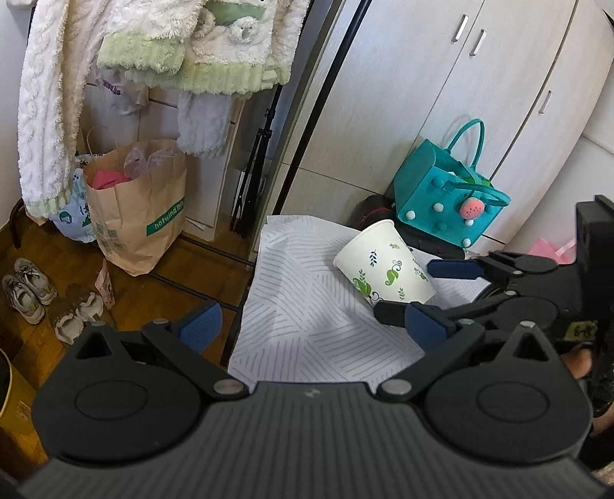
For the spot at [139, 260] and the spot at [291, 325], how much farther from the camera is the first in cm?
53.7
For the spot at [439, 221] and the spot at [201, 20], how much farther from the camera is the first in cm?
44.6
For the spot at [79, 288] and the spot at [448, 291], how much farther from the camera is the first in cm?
40.6
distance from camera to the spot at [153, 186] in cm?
68.6
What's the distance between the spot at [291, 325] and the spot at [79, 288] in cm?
93.0
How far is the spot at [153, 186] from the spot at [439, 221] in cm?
80.1
